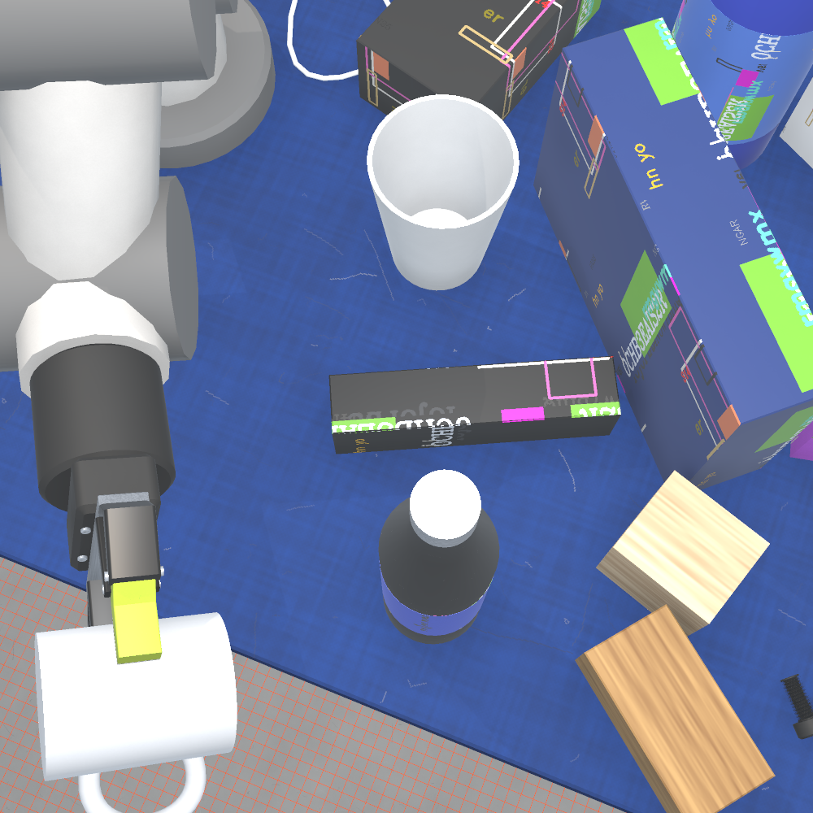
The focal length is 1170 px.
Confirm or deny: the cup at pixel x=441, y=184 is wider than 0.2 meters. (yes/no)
No
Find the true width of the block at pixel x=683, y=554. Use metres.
0.066 meters
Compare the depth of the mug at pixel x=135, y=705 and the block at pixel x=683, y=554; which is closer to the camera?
The mug
